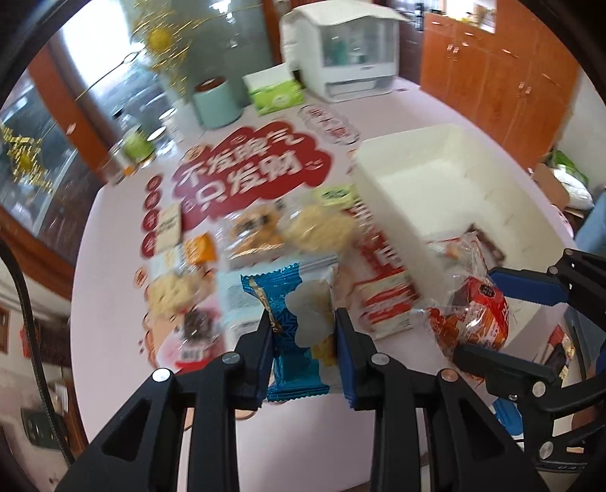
**Question:** Where in the image can you see the pink counter?
**Answer:** (113, 287)

**Question:** Find the blue snack packet and give the pixel.
**Answer:** (299, 333)

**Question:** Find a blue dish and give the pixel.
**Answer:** Not in view

**Question:** Let me know the depth of the spot at pixel (458, 106). Round it. Write numbers in words.
**Answer:** One hundred thirty-two centimetres

